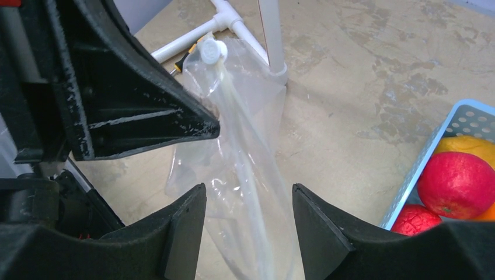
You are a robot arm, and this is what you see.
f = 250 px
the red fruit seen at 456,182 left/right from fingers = right: 8.9 inches
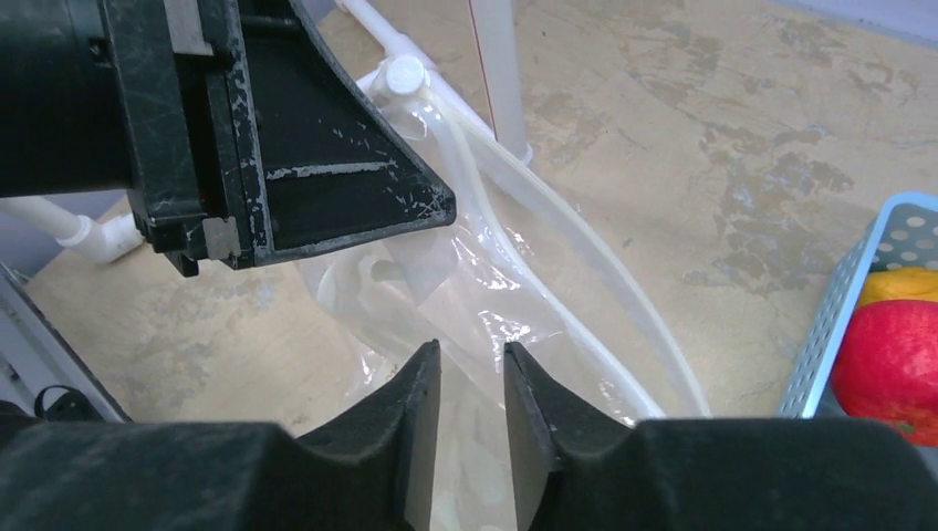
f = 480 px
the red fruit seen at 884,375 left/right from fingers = right: 8.5 inches
